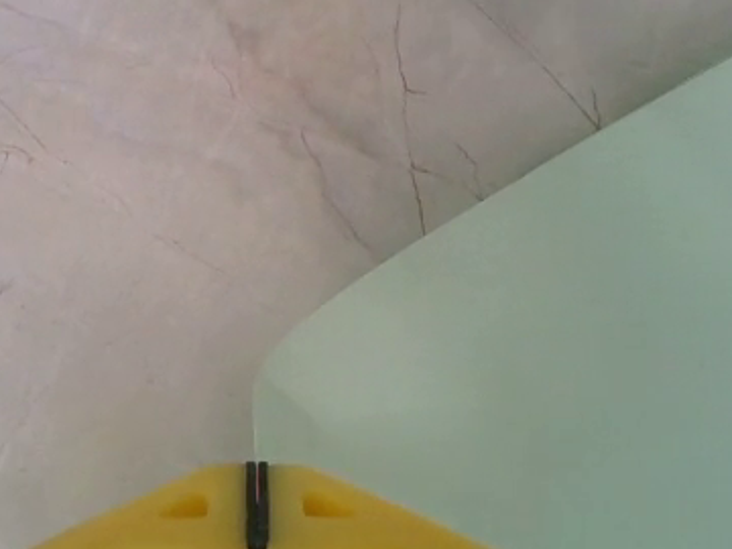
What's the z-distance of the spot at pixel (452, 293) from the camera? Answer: 5.8 inches
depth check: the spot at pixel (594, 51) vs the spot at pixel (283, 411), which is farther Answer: The spot at pixel (594, 51)
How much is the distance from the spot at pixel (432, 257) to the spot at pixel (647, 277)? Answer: 1.6 inches
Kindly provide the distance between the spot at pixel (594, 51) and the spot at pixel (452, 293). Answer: 2.3 inches
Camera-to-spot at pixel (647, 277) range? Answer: 6.2 inches
